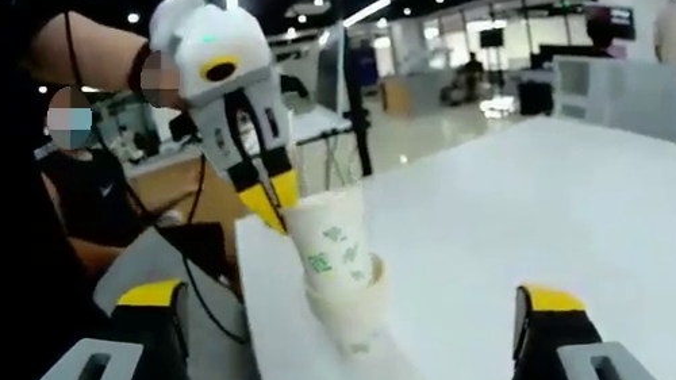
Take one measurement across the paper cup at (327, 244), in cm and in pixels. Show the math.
True size: about 5.3 cm
Edge pixels: (300, 252), (366, 235)
Apparent size = sqrt((366 - 300)^2 + (252 - 235)^2) = 68 px
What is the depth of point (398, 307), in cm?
31.5
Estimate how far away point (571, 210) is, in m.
0.397
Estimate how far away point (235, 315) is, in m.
0.331
